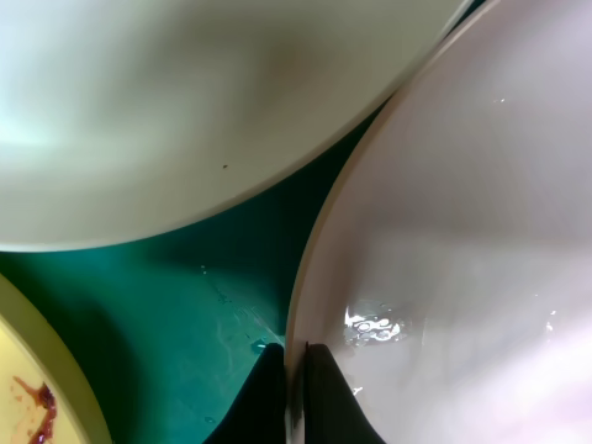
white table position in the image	White table not found
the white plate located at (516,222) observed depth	9.5 cm
